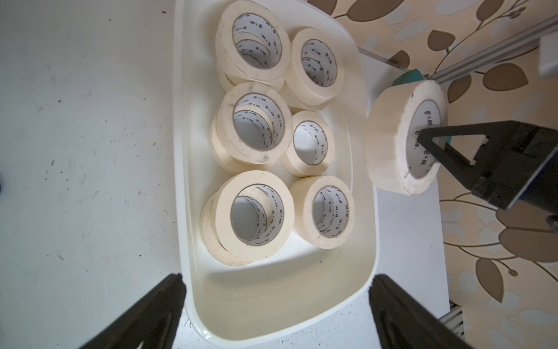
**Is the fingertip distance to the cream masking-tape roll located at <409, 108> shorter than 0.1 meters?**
no

